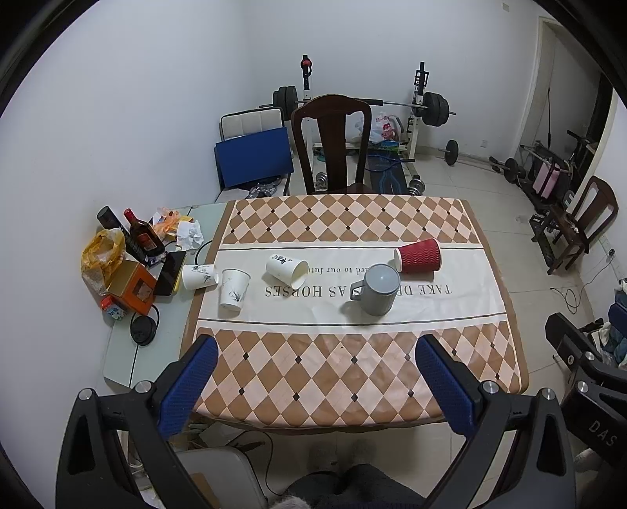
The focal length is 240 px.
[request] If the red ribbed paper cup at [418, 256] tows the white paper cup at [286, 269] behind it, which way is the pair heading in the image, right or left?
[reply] right
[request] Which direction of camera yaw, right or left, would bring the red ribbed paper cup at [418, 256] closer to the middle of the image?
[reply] right
